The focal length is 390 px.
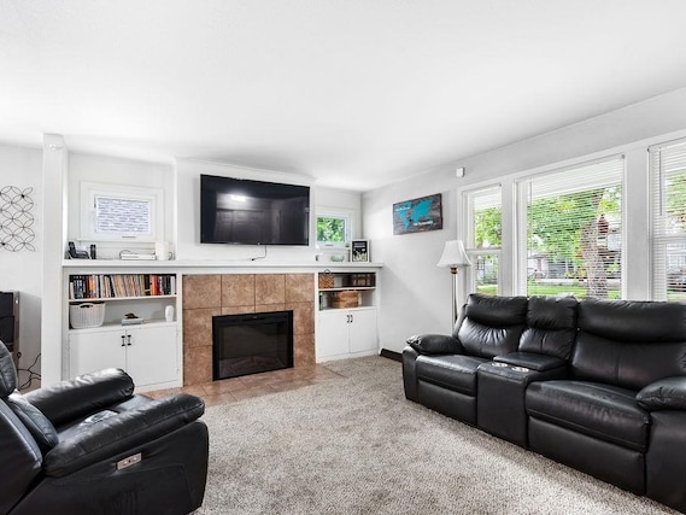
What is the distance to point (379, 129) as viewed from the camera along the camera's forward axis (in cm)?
359

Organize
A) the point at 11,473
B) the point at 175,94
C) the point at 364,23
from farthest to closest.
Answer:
1. the point at 175,94
2. the point at 364,23
3. the point at 11,473

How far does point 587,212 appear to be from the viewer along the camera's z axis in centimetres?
343

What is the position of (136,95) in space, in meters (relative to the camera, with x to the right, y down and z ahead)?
(-1.51, -1.18, 2.83)

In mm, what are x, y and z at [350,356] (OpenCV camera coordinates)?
(102, 1398, 5472)

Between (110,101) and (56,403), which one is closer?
(56,403)

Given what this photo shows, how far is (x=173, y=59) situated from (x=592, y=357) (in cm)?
347

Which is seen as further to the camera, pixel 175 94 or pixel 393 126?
pixel 393 126

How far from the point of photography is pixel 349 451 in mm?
2625

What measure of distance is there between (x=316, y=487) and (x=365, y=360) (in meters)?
3.17

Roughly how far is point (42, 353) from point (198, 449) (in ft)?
8.93

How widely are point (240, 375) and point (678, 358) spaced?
13.2 feet

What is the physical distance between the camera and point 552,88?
9.09 ft

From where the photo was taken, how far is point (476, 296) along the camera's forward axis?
12.7ft

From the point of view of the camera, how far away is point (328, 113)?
10.6 feet

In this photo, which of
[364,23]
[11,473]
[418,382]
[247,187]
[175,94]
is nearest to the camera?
[11,473]

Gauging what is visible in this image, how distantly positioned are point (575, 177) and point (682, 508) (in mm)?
2569

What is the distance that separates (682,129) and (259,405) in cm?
401

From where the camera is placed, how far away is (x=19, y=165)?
4.04 meters

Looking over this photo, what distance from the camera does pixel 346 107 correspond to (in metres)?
3.10

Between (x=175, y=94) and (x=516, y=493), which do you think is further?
(x=175, y=94)

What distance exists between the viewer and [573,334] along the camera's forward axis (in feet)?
9.99

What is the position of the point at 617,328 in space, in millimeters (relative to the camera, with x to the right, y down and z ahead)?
(1952, 506, 2747)
